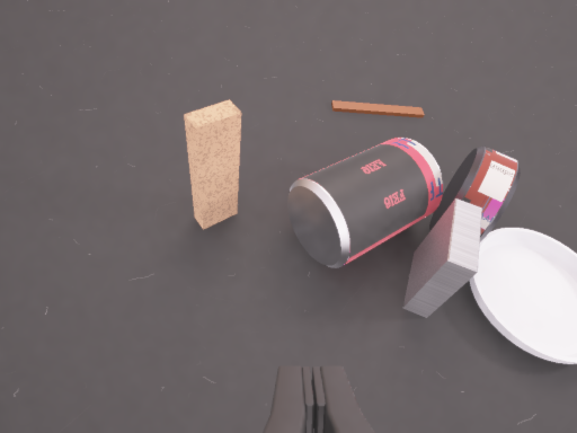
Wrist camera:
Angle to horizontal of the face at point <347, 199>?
Approximately 16 degrees

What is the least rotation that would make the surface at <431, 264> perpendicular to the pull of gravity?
Approximately 90 degrees

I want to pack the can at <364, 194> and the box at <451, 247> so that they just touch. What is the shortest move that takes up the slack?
Approximately 1.3 centimetres

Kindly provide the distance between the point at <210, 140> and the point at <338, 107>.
Approximately 23.1 centimetres

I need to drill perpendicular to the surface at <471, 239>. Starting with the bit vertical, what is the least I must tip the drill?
Approximately 0 degrees

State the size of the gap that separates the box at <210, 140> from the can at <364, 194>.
Approximately 4.1 centimetres

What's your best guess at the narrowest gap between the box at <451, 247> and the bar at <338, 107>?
Approximately 18.9 centimetres

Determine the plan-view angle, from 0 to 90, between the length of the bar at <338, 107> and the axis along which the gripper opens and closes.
Approximately 3 degrees

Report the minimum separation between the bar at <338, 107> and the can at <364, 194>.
Approximately 10.7 centimetres

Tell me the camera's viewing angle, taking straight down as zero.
Approximately 37 degrees

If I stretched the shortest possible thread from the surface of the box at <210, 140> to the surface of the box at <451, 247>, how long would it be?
Approximately 15.6 centimetres

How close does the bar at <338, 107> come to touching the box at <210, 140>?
Approximately 18.1 centimetres

